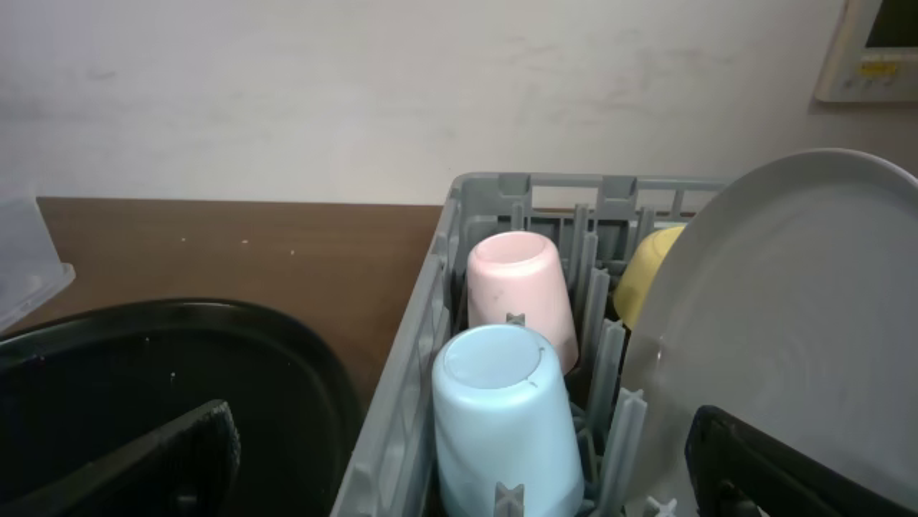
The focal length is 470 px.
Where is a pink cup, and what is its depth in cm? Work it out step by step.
Location: (514, 277)
Edges: (469, 315), (567, 296)
Size in pixels = sqrt((567 - 469)^2 + (315 - 296)^2) = 100 px
Physical size ≈ 6.4 cm
Depth = focal length * physical size / size in pixels = 470 * 6.4 / 100 = 30.1 cm
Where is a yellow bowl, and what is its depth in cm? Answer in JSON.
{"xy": [628, 295], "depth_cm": 32.2}
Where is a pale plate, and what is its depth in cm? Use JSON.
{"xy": [776, 336], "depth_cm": 20.3}
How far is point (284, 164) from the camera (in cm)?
62.9
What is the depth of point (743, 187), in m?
0.220
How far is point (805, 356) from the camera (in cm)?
18.8
